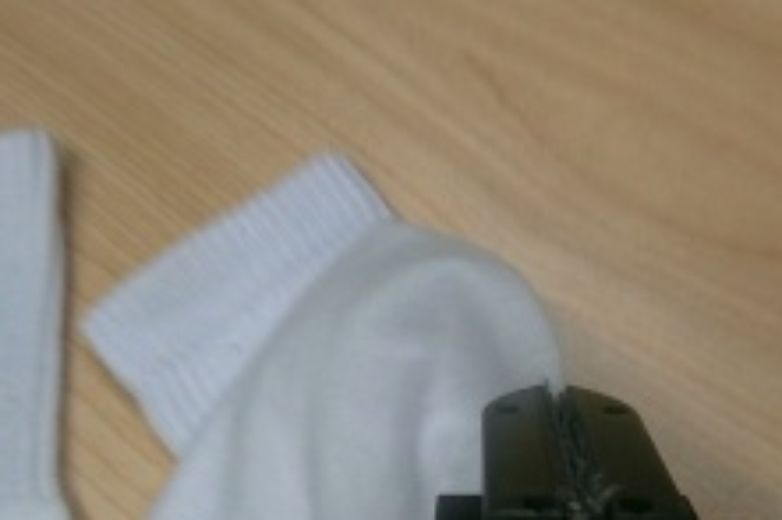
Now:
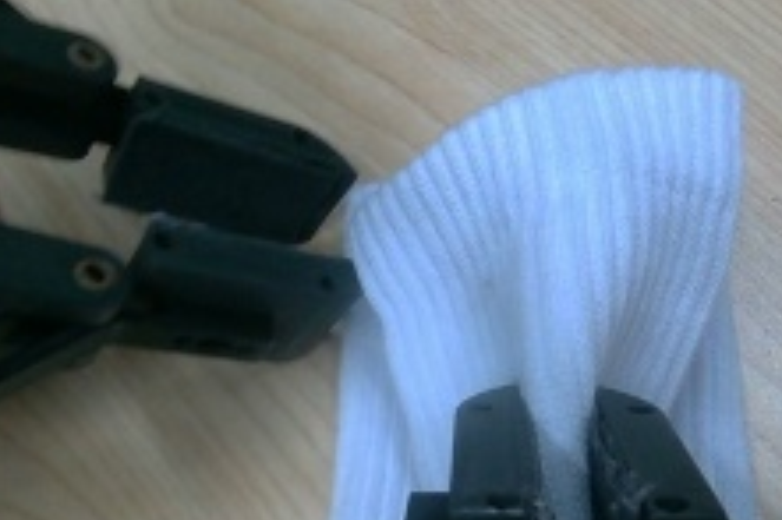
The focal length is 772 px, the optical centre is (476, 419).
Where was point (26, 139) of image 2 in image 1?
out of view
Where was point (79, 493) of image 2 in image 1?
out of view
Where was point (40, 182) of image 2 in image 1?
out of view
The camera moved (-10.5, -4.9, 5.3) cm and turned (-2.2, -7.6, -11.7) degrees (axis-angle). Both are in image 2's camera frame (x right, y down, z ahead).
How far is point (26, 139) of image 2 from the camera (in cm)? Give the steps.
Match in image 1: out of view, so can't triangulate
Depth ~ 12.4 cm
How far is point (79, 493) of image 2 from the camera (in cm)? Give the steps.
Match in image 1: out of view, so can't triangulate
Depth ~ 14.7 cm
